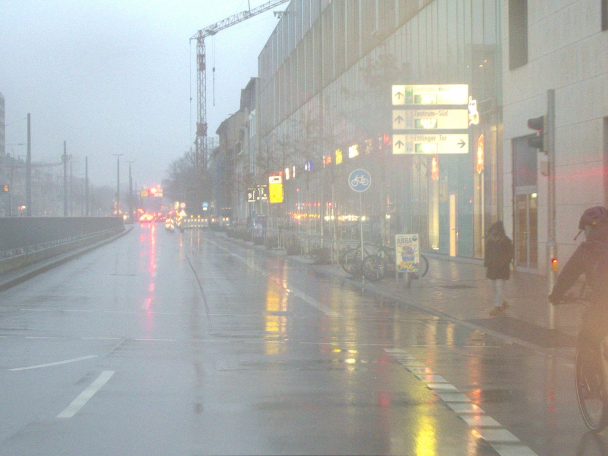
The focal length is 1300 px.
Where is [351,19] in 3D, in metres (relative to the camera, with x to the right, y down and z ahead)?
(1.10, -4.77, 29.92)

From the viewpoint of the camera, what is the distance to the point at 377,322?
34935 millimetres

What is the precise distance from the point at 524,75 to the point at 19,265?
1408cm

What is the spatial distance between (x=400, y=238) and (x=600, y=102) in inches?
213

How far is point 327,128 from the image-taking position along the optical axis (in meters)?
30.2

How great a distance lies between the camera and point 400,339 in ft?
98.4

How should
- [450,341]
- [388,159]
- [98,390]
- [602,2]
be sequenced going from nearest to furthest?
[98,390] < [602,2] < [388,159] < [450,341]

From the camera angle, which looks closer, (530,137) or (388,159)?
(530,137)

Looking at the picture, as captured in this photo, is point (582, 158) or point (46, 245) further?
point (46, 245)

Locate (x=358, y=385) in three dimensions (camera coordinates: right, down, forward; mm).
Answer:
(1455, 4192, 34813)

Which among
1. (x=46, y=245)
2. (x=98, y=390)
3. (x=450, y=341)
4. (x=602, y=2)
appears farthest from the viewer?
(x=450, y=341)

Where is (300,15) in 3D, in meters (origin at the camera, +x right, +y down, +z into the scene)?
(-0.08, -4.83, 29.80)

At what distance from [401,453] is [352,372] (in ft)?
16.7

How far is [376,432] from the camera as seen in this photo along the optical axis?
98.2ft

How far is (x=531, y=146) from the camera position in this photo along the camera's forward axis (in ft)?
97.8

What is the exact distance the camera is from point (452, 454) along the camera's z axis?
30.0 m

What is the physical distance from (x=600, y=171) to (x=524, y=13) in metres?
3.98

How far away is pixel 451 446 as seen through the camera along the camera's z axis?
30.1m

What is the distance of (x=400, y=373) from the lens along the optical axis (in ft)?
98.9

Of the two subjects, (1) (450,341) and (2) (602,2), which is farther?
(1) (450,341)

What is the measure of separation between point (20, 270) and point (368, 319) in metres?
8.63

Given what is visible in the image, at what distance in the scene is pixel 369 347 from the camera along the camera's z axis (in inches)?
1373

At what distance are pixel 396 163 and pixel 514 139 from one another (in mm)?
3570
